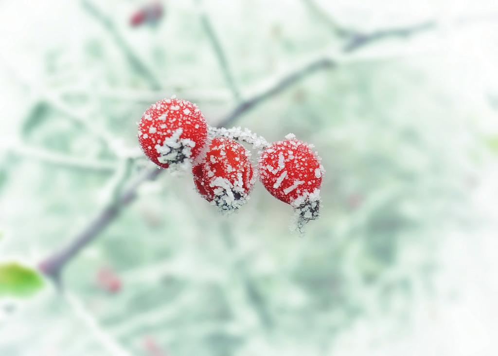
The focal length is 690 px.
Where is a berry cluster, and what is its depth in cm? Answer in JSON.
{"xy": [232, 159], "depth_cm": 12.3}
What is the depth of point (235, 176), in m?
0.12
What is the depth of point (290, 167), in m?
0.13
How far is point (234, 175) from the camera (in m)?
0.12
